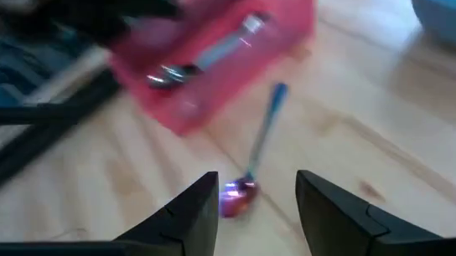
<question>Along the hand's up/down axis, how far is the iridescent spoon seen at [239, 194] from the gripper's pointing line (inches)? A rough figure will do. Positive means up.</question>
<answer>-3</answer>
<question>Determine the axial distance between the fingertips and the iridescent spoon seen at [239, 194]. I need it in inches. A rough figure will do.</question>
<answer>5</answer>
